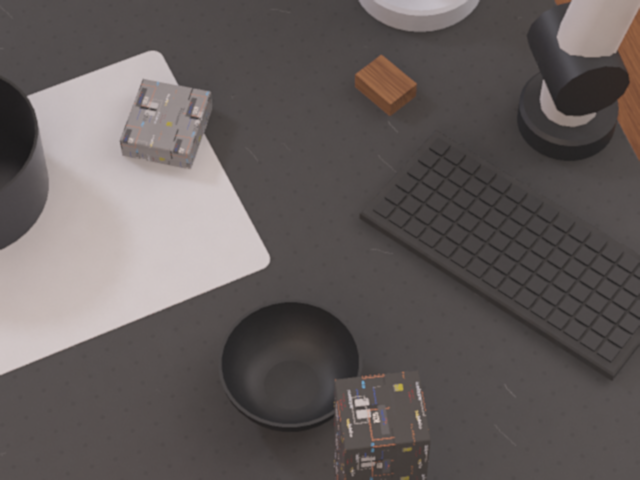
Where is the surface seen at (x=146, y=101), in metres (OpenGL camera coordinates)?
(-0.179, 0.143, -1.826)

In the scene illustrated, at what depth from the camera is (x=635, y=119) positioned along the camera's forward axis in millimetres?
2944

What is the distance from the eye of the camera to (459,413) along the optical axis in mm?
1668

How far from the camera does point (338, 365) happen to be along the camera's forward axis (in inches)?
66.17

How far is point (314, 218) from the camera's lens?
1.785m

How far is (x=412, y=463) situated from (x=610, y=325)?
324mm

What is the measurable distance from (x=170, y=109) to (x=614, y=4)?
469mm

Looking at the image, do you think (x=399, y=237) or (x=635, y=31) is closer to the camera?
(x=399, y=237)

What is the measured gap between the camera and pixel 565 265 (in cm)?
173.7

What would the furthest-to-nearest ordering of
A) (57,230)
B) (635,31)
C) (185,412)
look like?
(635,31), (57,230), (185,412)

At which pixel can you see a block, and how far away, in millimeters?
(385, 85), 1846 millimeters

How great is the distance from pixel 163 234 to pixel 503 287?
13.52 inches

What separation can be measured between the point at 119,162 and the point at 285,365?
294 millimetres

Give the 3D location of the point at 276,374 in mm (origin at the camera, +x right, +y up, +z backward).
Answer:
(-41, -128, -1687)

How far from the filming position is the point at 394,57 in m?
1.892

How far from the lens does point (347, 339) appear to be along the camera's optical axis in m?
1.669

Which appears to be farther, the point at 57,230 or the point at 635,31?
the point at 635,31

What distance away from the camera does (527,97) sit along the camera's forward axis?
181.9 centimetres
